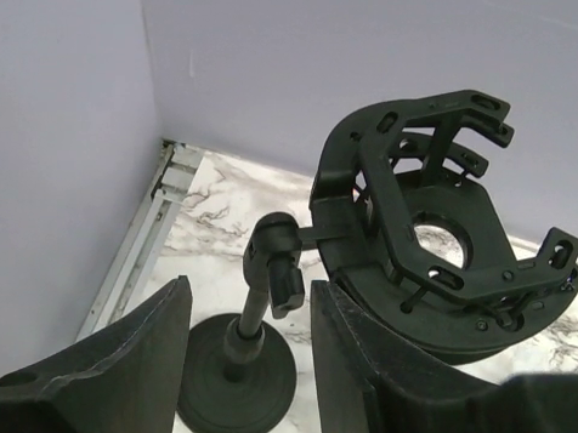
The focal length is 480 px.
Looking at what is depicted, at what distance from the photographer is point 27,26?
0.262 m

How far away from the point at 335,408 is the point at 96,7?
12.89 inches

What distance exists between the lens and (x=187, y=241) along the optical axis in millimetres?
465

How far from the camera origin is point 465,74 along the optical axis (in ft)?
1.234

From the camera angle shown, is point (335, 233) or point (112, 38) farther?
point (112, 38)

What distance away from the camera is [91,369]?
0.079 m

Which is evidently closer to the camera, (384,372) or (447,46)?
(384,372)

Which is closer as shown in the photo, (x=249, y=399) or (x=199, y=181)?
(x=249, y=399)

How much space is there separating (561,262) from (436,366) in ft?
0.304

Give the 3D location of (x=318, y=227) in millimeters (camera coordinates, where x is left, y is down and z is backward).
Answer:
(-11, 4, -175)

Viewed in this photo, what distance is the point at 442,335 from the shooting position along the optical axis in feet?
0.495

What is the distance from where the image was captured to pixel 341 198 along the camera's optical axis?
0.594ft

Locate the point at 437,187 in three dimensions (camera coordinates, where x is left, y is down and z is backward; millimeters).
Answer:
(-64, -12, -208)

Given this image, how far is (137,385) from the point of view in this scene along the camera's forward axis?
0.300 ft

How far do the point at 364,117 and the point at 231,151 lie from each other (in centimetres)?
35.7

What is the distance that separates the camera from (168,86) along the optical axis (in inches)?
18.42

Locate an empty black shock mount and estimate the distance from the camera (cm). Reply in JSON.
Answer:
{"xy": [435, 240], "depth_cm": 50.6}

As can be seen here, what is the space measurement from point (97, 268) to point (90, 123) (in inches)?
5.96
